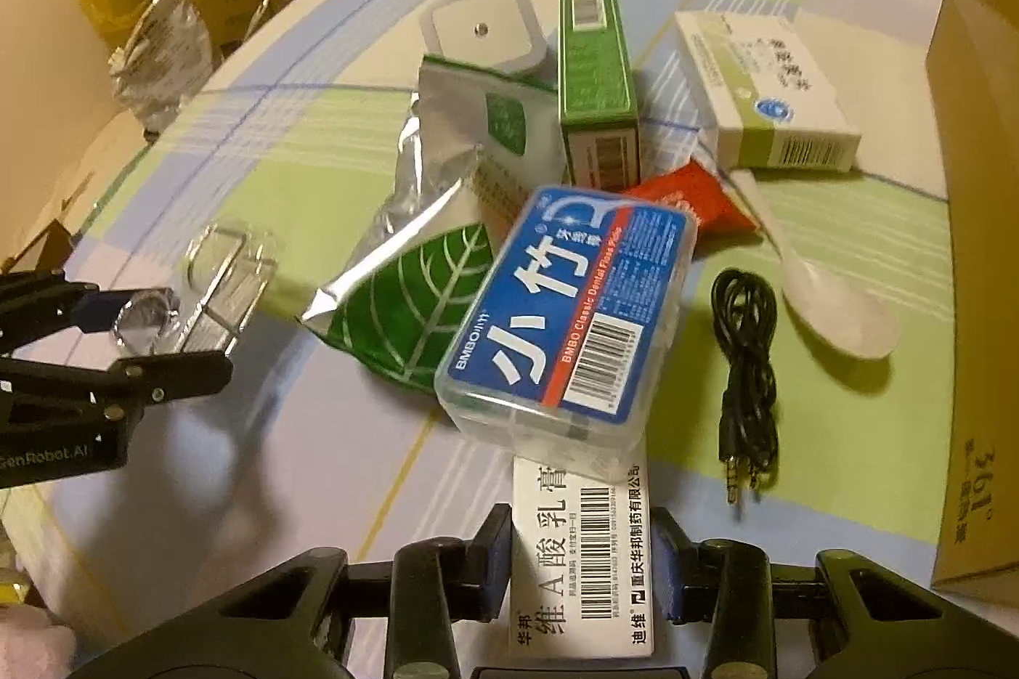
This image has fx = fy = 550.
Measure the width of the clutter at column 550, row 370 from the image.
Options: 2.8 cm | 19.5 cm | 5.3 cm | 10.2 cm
5.3 cm

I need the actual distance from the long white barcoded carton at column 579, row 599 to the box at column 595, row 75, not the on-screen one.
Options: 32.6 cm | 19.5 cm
19.5 cm

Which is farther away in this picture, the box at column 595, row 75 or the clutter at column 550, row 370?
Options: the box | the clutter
the box

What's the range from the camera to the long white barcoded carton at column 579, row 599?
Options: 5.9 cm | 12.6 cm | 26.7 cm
12.6 cm

